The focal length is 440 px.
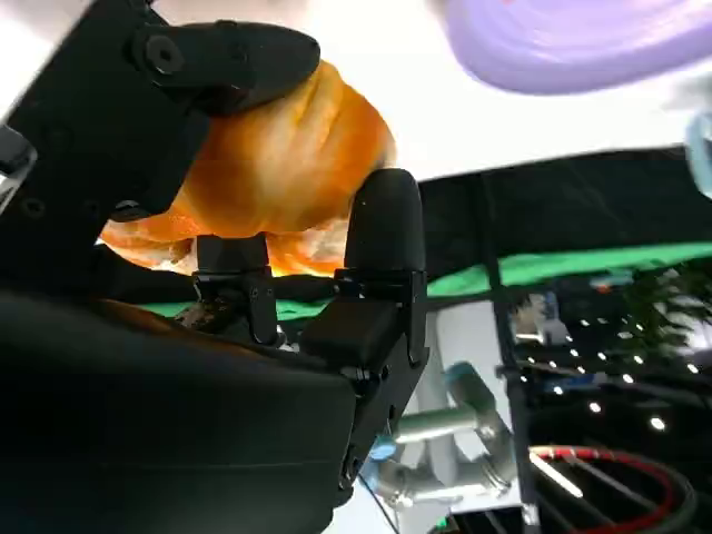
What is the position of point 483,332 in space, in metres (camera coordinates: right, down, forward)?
(0.393, 0.188, 1.350)

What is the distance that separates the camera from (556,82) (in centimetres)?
22.7

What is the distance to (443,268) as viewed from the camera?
28.75 inches

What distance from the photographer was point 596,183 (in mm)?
774

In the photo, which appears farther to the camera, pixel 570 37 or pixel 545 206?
pixel 545 206

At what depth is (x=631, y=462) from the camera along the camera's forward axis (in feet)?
11.127

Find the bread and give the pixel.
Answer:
(277,166)

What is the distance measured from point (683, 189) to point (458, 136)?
0.658 metres

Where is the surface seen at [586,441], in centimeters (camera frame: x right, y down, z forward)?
(192.8, 142.5, 361.8)

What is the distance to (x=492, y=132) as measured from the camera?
35.0 cm

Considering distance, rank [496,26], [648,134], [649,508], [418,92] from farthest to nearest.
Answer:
1. [649,508]
2. [648,134]
3. [418,92]
4. [496,26]

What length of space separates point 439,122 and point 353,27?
0.442ft

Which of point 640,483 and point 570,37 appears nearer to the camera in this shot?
point 570,37

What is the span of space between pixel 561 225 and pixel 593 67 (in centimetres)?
57.9

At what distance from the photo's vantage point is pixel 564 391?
12.462ft

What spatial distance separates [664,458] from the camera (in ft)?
10.732

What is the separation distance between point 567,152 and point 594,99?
11.9 cm

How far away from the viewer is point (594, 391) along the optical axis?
3685 mm
